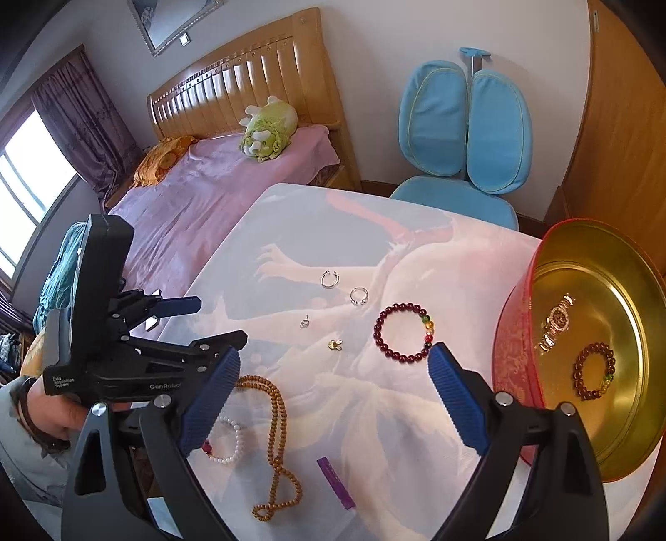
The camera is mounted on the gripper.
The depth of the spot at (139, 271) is 83.9 cm.
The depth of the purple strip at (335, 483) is 17.5 cm.
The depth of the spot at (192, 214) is 91.2 cm.
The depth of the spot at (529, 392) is 12.8 cm.
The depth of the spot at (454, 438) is 18.0 cm.
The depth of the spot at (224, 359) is 9.8 cm.
